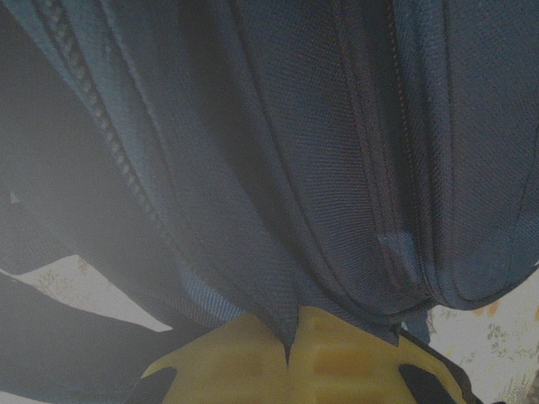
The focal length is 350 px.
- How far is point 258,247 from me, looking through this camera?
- about 7.9 centimeters
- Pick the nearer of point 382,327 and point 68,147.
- point 68,147
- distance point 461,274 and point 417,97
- about 6.9 centimeters
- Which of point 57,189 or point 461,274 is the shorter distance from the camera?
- point 57,189
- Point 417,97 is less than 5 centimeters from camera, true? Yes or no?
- no
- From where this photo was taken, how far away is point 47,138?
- about 7.3 centimeters
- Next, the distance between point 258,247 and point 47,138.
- about 5.0 centimeters
